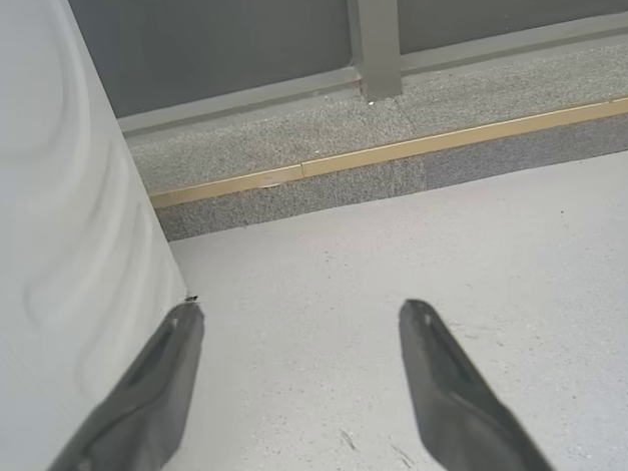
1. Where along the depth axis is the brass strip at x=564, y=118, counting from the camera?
38.4in
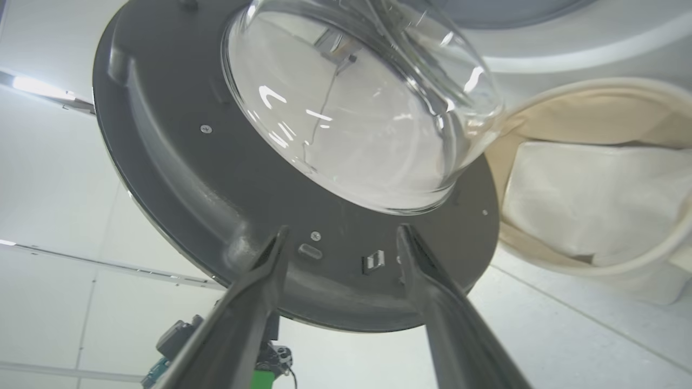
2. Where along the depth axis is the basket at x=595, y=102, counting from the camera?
13.1in
